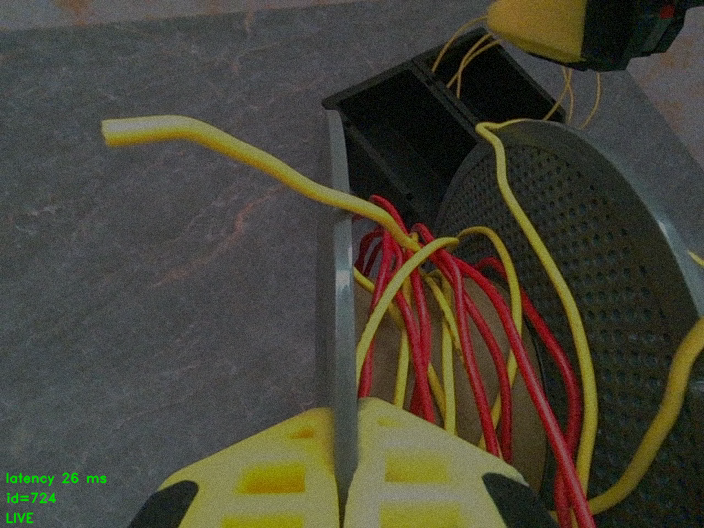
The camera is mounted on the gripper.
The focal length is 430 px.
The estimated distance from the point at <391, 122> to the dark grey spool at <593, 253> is 43.4 centimeters.
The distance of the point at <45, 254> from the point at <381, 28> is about 48.1 centimeters.
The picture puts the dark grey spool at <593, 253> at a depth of 10.6 centimeters.
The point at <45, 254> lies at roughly 36.6 centimeters from the camera.
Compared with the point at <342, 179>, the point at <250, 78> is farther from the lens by 40.5 centimeters.
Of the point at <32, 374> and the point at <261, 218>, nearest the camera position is the point at <32, 374>.
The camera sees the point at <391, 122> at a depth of 50.8 centimeters.
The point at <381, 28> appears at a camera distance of 57.6 centimeters.
